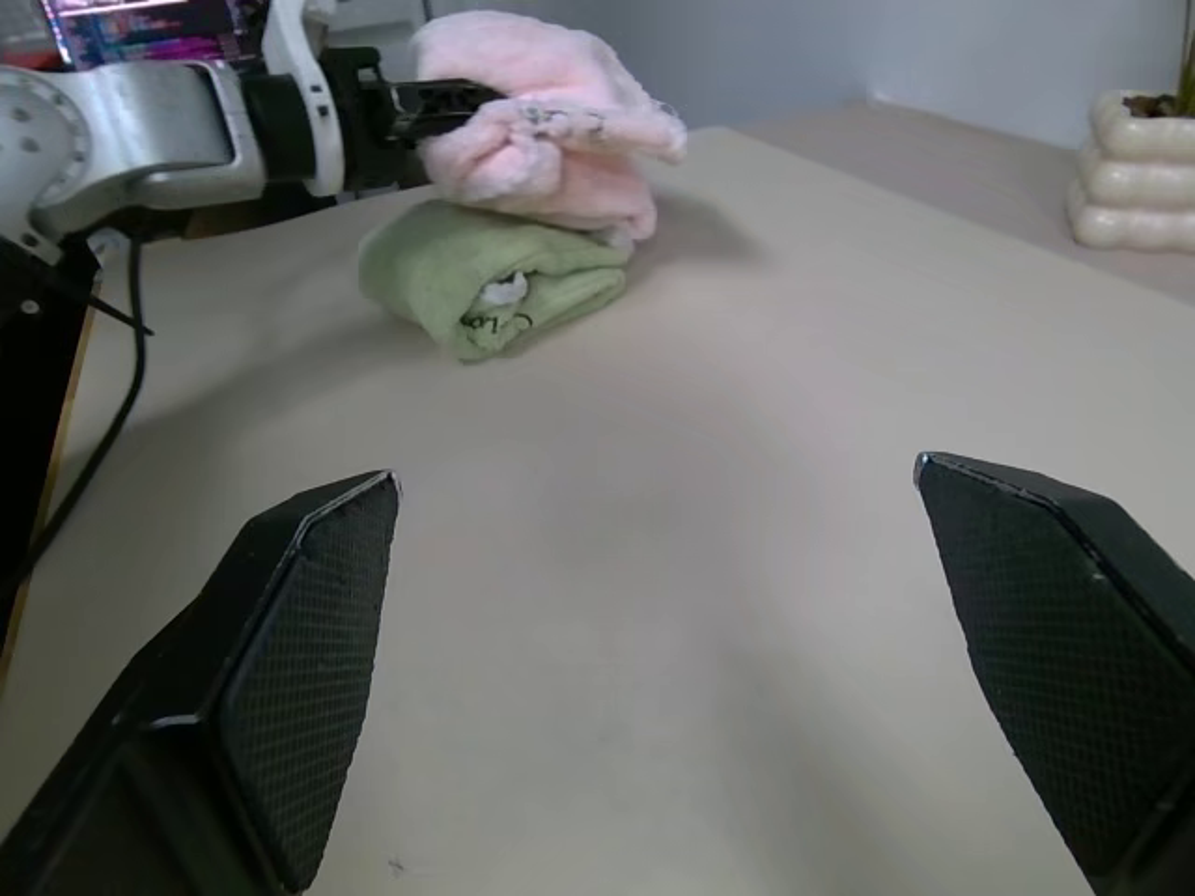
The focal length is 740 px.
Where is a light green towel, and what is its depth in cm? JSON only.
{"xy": [430, 266], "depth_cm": 41.5}
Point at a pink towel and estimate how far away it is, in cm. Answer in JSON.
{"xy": [542, 154], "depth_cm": 38.8}
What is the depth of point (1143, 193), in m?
0.455
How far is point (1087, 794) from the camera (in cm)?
6.8
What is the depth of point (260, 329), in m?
0.485
